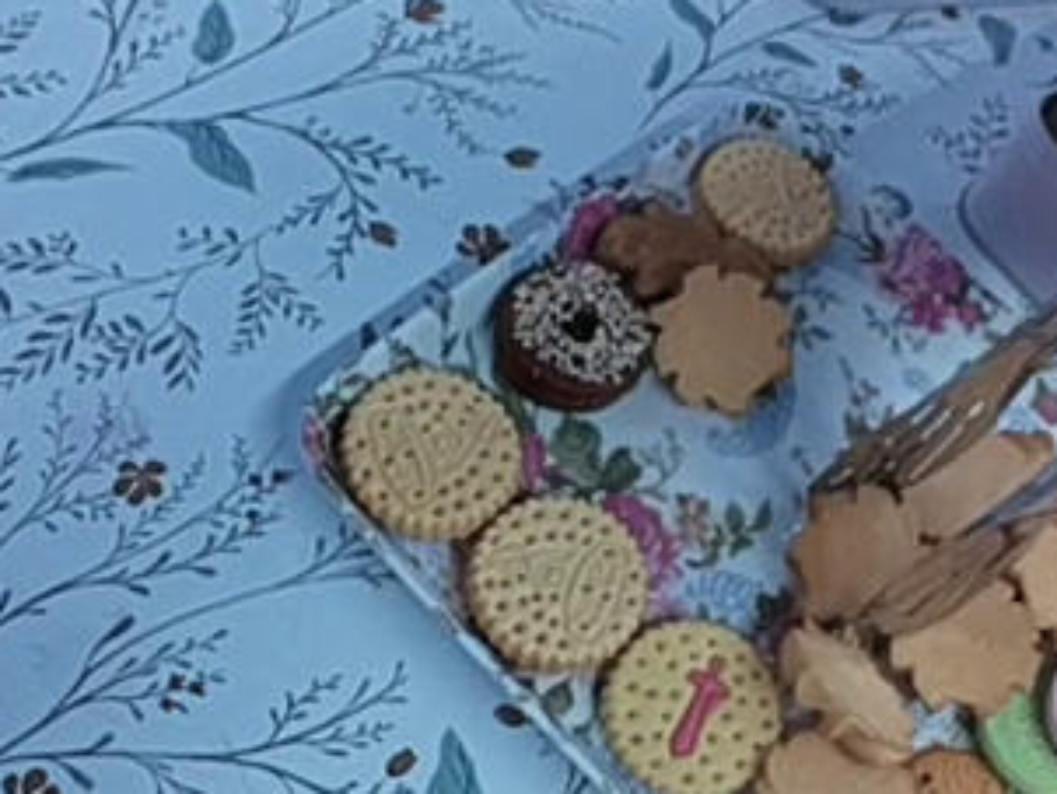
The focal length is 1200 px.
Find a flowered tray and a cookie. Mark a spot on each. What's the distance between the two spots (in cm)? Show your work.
Flowered tray: pixel (890, 313), depth ≈ 38.9 cm
Cookie: pixel (432, 442), depth ≈ 31.6 cm
Offset in the image plane ≈ 14.8 cm
Depth offset = 38.9 - 31.6 = 7.3 cm
Total distance = √(offset in the image plane² + depth offset²) = √(14.8² + 7.3²) = 16.5 cm
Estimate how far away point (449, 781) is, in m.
0.290
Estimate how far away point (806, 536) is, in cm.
33.2
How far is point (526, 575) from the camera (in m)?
0.305
